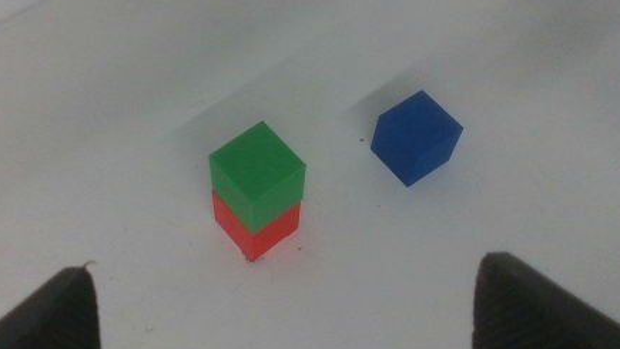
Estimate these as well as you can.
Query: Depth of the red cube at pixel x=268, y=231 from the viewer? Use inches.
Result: 19.8
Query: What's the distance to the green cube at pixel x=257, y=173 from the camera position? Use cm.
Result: 45.3
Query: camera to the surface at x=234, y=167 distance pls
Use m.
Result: 0.453
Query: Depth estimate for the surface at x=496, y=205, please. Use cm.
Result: 57.2
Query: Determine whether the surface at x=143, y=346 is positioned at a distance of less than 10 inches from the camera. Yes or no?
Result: no
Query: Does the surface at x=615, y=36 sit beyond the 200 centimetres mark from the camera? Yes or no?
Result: no
